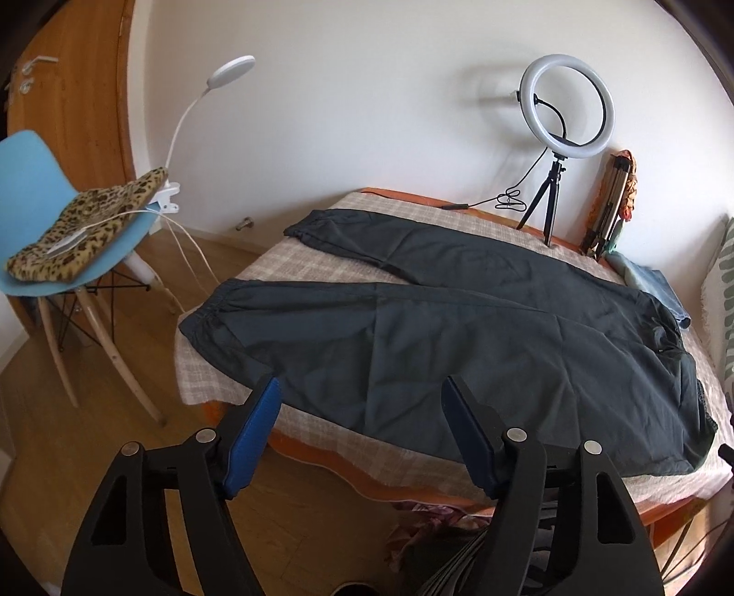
**How far do you reckon the spot at pixel (487, 103) is from the bed at (321, 424)?**
Roughly 73.6cm in a straight line.

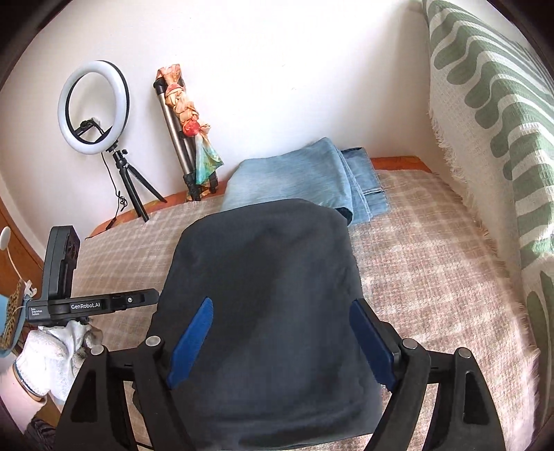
**How far do you reckon the scarf at (187, 132) is from the spot at pixel (183, 347)?**
Roughly 40.5cm in a straight line.

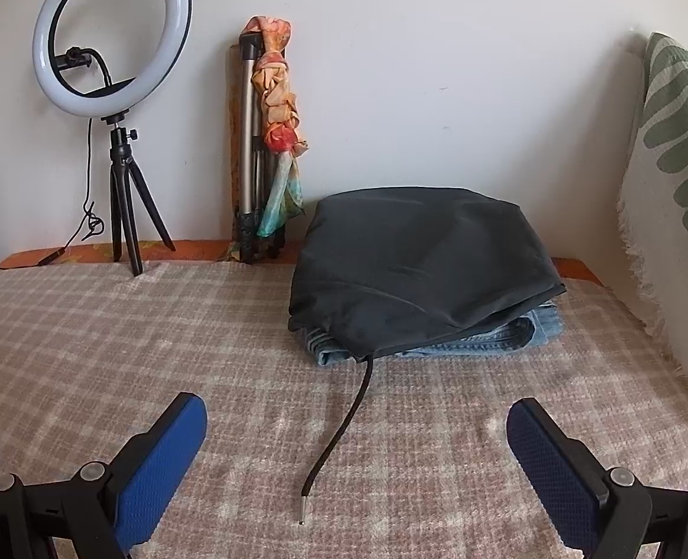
**How far do you reckon the black drawstring at (342, 429) is from the scarf at (268, 133)?**
Roughly 32.5cm in a straight line.

